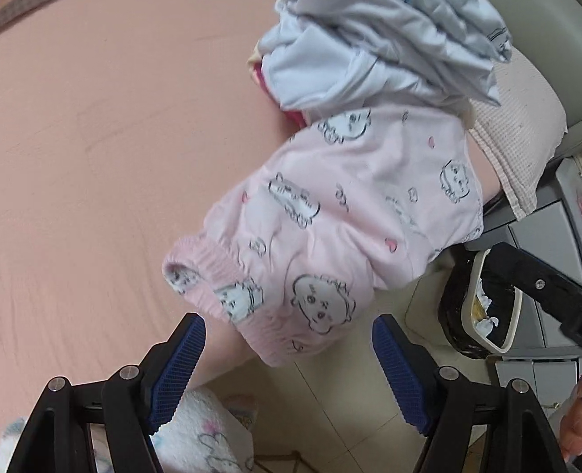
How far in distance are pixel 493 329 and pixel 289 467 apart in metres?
0.629

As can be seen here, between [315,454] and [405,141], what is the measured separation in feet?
2.418

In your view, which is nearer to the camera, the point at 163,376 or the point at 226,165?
the point at 163,376

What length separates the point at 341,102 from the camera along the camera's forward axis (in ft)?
0.534

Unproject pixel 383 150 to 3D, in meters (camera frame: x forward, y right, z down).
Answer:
(0.183, 0.067, -0.063)

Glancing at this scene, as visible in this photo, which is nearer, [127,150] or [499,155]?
[127,150]

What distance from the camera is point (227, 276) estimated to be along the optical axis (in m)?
0.162

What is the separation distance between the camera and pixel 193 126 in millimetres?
221

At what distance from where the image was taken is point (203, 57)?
0.817 feet

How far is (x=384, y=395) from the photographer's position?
2.071 ft

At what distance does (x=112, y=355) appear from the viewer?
0.157 meters

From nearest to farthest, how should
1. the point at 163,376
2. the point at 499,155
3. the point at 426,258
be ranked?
the point at 163,376 → the point at 426,258 → the point at 499,155

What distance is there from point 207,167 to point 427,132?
0.617 ft

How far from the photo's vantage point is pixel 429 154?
20.7 cm

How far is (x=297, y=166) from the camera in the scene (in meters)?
0.178

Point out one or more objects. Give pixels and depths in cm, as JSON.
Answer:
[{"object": "pink garment", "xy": [335, 215], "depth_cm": 17.1}, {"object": "bed", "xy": [81, 152], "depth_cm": 19.0}, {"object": "crumpled grey-blue garment", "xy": [384, 27], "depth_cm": 14.6}]

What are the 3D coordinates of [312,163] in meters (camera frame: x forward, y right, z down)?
(0.173, 0.014, -0.047)

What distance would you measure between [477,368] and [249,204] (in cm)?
99.6
